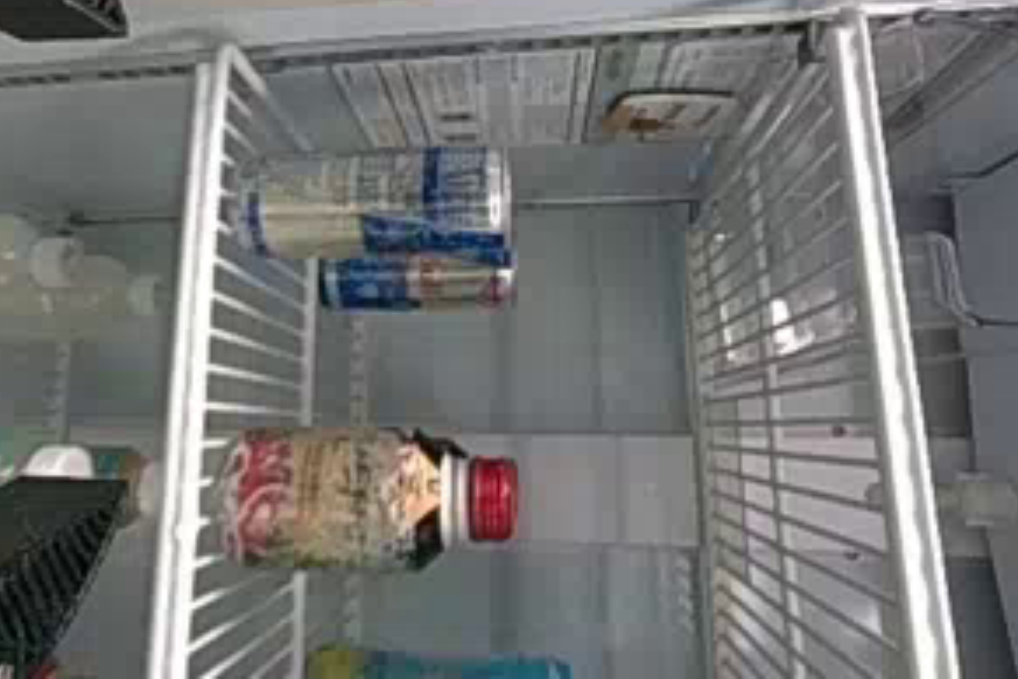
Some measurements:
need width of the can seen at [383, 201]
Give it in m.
About 0.048m.

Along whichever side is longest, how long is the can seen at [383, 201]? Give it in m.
Around 0.130m long.

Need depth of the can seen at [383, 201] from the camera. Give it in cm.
The camera is 35.3cm from the can seen at [383, 201].

